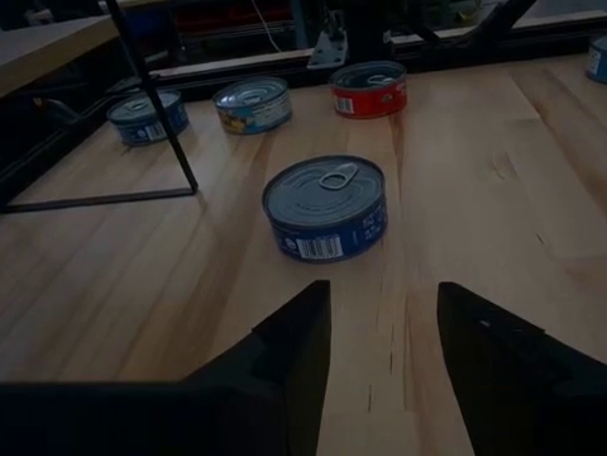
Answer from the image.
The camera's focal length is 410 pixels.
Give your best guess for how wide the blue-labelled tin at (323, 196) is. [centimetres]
7.7 cm
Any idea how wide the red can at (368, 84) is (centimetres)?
7.3 cm
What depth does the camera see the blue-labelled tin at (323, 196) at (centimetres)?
27.4 cm
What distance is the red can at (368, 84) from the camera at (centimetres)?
43.9 cm
